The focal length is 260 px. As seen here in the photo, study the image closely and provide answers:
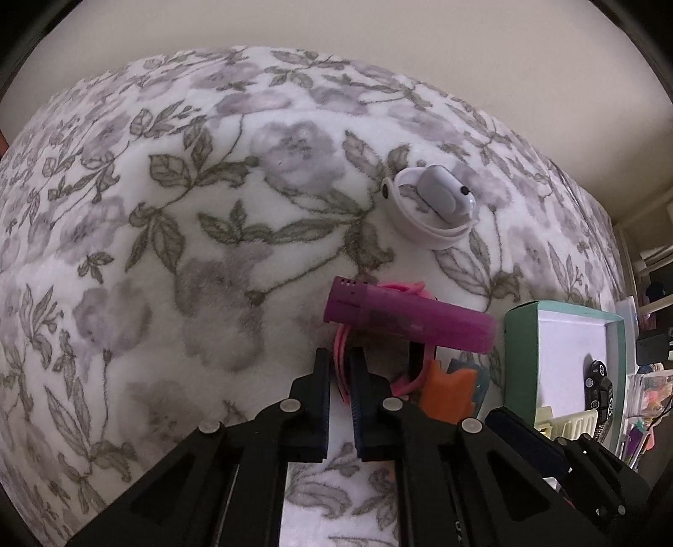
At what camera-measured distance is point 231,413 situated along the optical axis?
110mm

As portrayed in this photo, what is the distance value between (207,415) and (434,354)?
0.380 ft

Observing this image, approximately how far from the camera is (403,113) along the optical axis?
0.193 m

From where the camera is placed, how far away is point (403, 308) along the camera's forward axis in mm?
107

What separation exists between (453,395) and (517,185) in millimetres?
228

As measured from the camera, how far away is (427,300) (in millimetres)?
110

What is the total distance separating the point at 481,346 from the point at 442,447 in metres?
0.061

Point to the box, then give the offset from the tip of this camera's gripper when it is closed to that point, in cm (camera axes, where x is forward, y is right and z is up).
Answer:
(522, 358), offset (-0.4, 11.7, -0.8)

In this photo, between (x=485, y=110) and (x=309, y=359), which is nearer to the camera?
(x=309, y=359)

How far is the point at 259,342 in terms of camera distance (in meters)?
0.122

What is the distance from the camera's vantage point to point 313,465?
0.109 m

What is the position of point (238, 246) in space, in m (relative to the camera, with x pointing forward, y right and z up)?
(0.133, -0.053, 0.023)

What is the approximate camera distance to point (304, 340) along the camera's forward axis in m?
0.126

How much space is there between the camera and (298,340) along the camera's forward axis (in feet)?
0.413

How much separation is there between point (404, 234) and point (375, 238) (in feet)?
0.062

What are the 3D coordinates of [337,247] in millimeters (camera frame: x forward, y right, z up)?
(143, 1, 23)

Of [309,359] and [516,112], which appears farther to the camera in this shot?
[516,112]

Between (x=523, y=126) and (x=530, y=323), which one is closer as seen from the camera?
(x=530, y=323)
